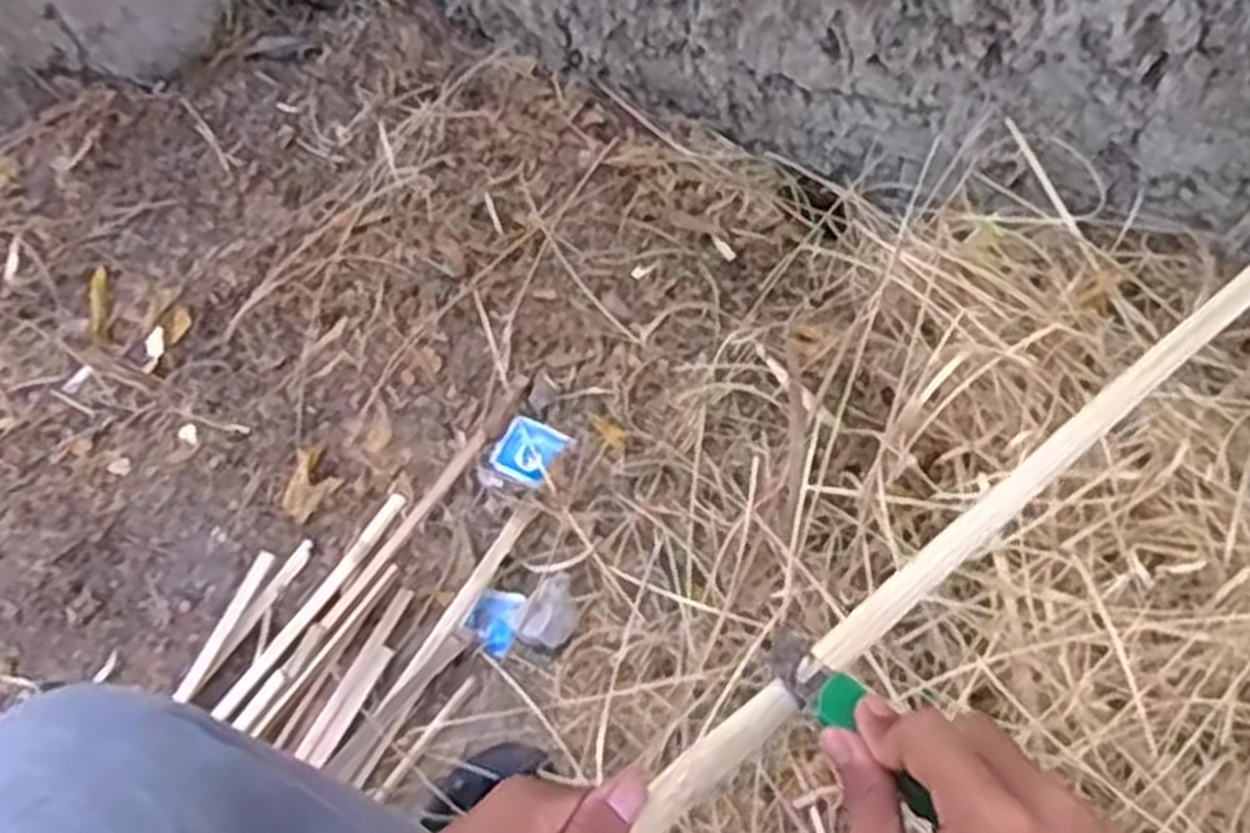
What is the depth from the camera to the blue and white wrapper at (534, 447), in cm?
102.2
